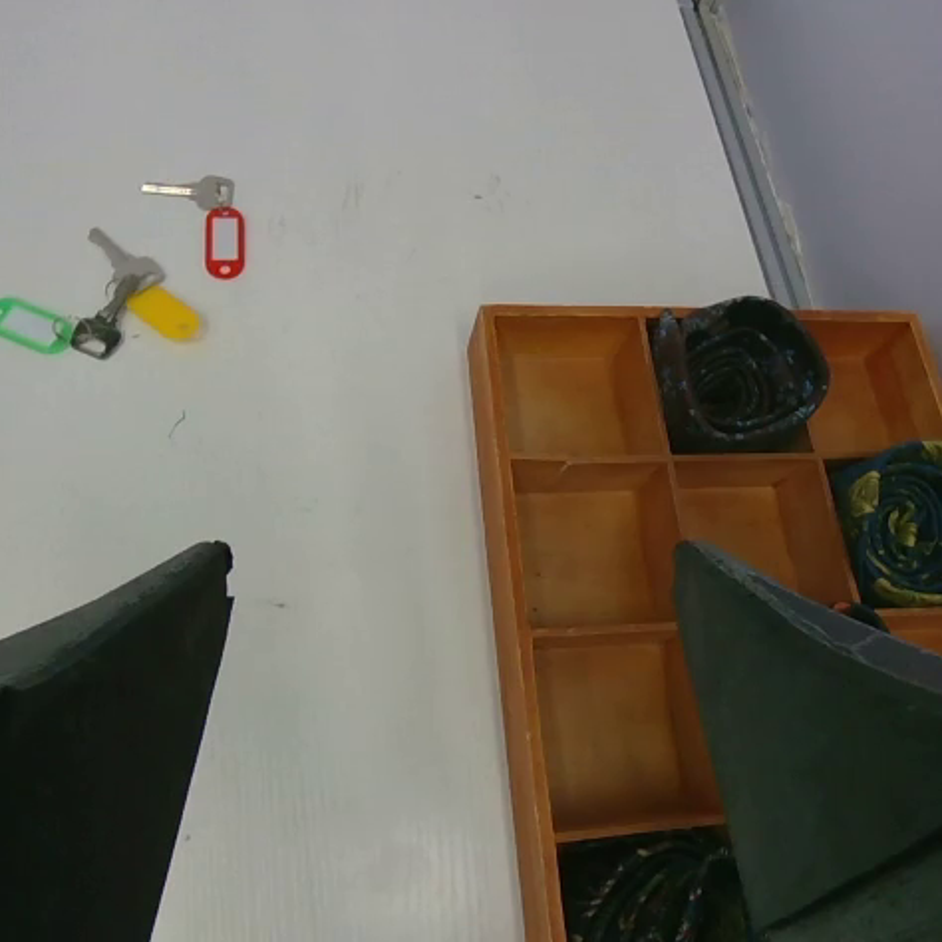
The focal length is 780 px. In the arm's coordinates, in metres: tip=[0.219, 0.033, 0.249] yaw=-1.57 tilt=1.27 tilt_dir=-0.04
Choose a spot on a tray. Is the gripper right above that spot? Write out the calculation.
Tray: at (495, 587)
Spot straight below the gripper: (384, 686)
Error right in the picture ~ 0.052 m
Error up in the picture ~ 0.046 m
Picture right, in the arm's axes = (cos(yaw), sin(yaw)) = (cos(-1.57), sin(-1.57)) = (0.001, -1.000)
Picture up, in the arm's axes = (-sin(yaw), cos(yaw)) = (1.000, 0.001)
Move = error right * picture right + error up * picture up = 0.052 * (0.001, -1.000) + 0.046 * (1.000, 0.001) = (0.046, -0.052) m
Target = tip + move = (0.219, 0.033) + (0.046, -0.052) = (0.265, -0.019) m
Distance to move = sqrt(0.046**2 + (-0.052)**2) = 0.069 m
Lined up (within 0.02 m)? 0.069 >= 0.02, so no
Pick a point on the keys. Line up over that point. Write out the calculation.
Keys: at (120, 267)
Spot straight below the gripper: (384, 686)
Error right in the picture ~ -0.155 m
Error up in the picture ~ 0.222 m
Picture right, in the arm's axes = (cos(yaw), sin(yaw)) = (cos(-1.57), sin(-1.57)) = (0.001, -1.000)
Picture up, in the arm's axes = (-sin(yaw), cos(yaw)) = (1.000, 0.001)
Move = error right * picture right + error up * picture up = -0.155 * (0.001, -1.000) + 0.222 * (1.000, 0.001) = (0.222, 0.155) m
Target = tip + move = (0.219, 0.033) + (0.222, 0.155) = (0.441, 0.188) m
Distance to move = sqrt(0.222**2 + 0.155**2) = 0.271 m
Lined up before the move (within 0.02 m)? 0.271 >= 0.02, so no
